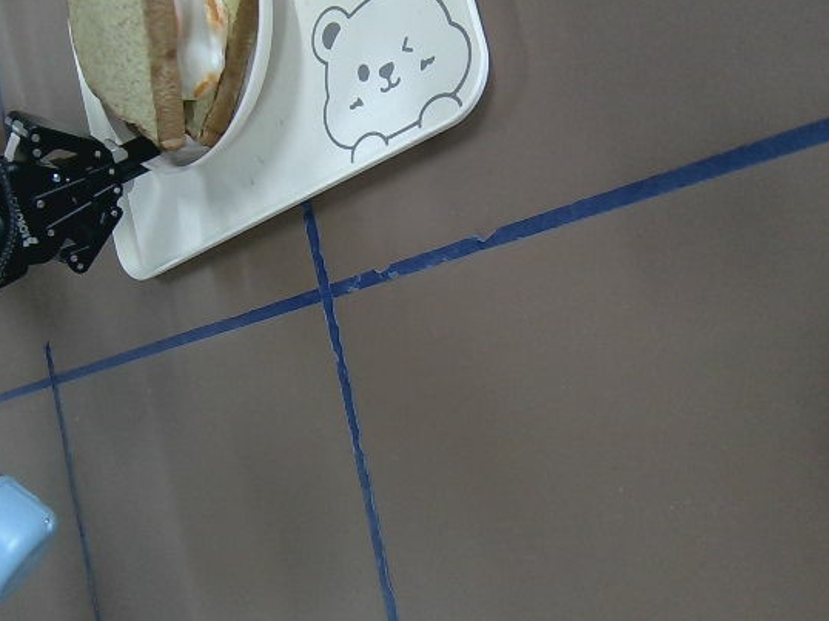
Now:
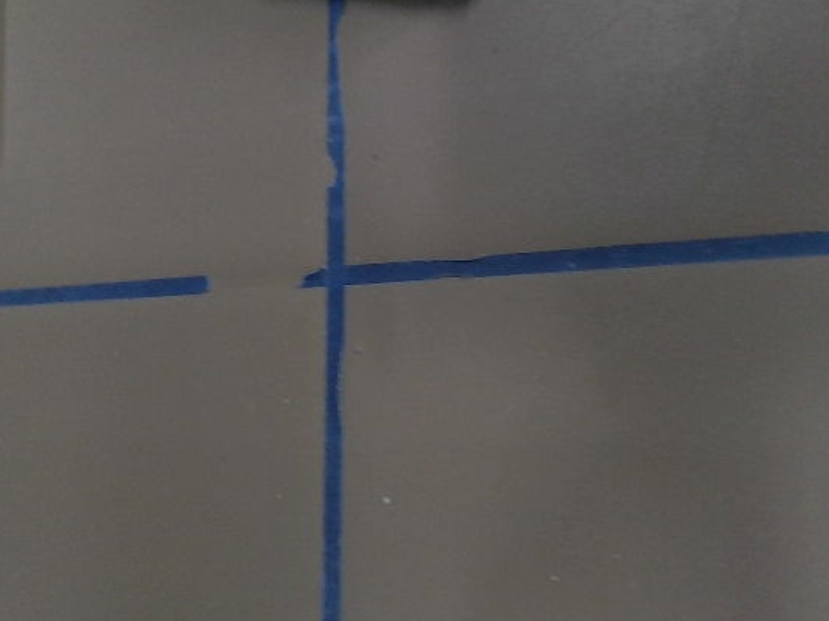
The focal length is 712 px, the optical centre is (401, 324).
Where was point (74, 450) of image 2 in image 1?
[716, 357]
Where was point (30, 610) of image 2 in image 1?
[697, 543]
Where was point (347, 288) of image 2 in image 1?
out of view
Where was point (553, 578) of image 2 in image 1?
out of view
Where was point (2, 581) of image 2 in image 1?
[650, 516]
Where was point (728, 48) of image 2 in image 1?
out of view
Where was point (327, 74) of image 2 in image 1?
out of view
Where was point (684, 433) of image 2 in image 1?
out of view
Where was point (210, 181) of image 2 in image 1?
out of view
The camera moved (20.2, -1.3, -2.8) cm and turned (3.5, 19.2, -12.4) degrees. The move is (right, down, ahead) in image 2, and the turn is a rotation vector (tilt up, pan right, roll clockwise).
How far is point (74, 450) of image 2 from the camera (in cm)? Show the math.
Same point in image 1: (716, 357)
Lens distortion: small
Corrected for the turn = (716, 357) rotated by (-3.5, -19.2, 12.4) degrees = (444, 434)
Disparity in x = 444 - 74 = 370 px
Pixels from centre = 444 - 401 = 43 px
Depth = (focal length * move right - pixels from centre * move ahead) / disparity = (712 * 20.2 - 43 * (-2.8)) / 370 = (14382.4 - (-120.4)) / 370 = 14502.8 / 370 = 39.2 cm
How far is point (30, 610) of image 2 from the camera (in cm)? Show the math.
Same point in image 1: (697, 543)
Lens distortion: small
Corrected for the turn = (697, 543) rotated by (-3.5, -19.2, 12.4) degrees = (393, 607)
Disparity in x = 393 - 30 = 363 px
Pixels from centre = 393 - 401 = -8 px
Depth = (focal length * move right - pixels from centre * move ahead) / disparity = (712 * 20.2 - (-8) * (-2.8)) / 363 = (14382.4 - 22.4) / 363 = 14360 / 363 = 39.6 cm
